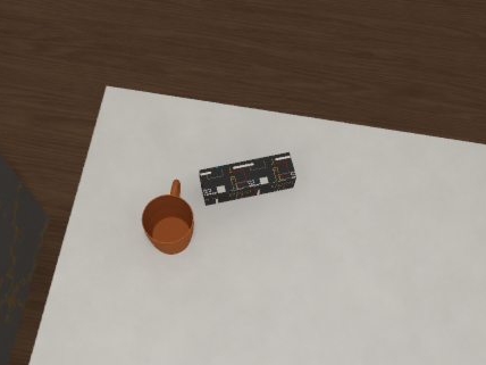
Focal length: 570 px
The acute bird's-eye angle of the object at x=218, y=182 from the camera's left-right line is 13 deg.
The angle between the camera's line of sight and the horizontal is 66 deg.
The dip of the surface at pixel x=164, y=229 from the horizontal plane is 0 deg.
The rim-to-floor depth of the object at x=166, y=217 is 75 mm.
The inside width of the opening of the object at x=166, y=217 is 73 mm.
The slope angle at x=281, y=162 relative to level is 0 deg.
